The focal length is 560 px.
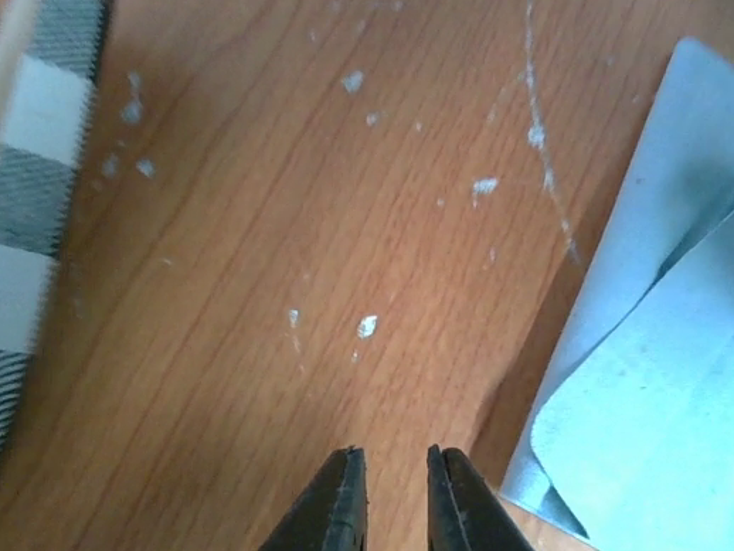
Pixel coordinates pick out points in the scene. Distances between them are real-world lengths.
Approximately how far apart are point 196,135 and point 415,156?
58mm

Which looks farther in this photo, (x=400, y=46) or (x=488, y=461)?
(x=400, y=46)

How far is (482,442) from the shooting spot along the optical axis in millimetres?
130

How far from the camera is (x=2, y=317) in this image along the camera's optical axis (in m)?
0.09

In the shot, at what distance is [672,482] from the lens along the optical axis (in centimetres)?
12.8

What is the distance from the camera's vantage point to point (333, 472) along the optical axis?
0.08 m

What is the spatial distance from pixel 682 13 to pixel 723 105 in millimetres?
32

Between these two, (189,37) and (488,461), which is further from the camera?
(189,37)

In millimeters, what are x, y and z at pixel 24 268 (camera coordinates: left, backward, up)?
(56, -93, 1)

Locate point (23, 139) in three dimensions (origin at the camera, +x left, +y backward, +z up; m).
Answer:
(0.057, -0.094, 0.023)

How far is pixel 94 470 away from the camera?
0.13m

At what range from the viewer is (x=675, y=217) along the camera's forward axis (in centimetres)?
14.3

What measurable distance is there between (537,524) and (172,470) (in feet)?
0.28

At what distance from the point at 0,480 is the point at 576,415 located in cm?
13.2

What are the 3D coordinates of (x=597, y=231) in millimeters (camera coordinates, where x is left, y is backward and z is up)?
(-61, -143, 12)

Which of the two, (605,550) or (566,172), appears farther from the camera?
(566,172)

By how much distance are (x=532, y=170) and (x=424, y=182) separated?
2.9 cm

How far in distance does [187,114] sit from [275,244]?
0.04 meters

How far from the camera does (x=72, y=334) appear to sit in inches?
5.35

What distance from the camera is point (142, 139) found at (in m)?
0.15

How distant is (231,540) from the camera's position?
0.12 metres
